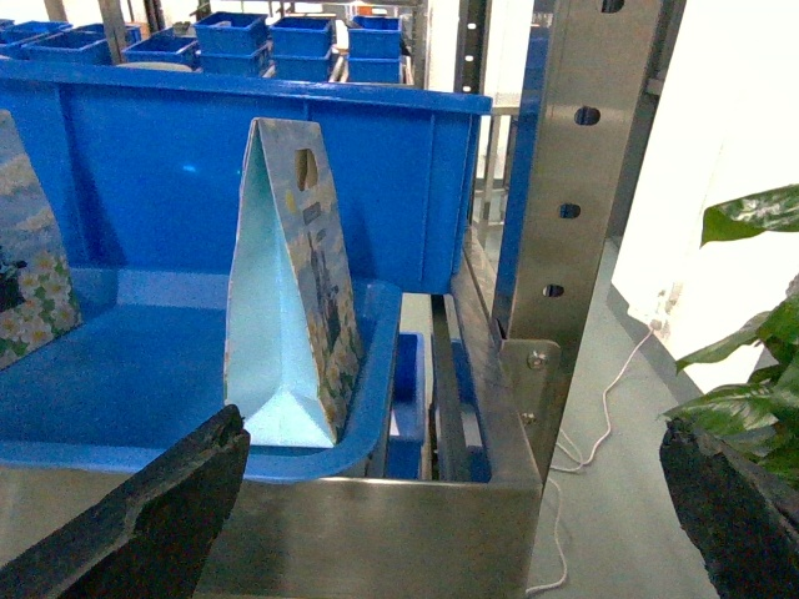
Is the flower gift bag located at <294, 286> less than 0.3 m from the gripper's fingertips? yes
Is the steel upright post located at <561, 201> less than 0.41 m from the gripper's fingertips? yes
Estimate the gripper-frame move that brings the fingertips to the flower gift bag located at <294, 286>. 0.071 m left, 0.049 m down, 0.152 m forward
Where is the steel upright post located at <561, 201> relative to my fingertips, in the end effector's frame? 0.076 m right, 0.022 m down, 0.211 m forward
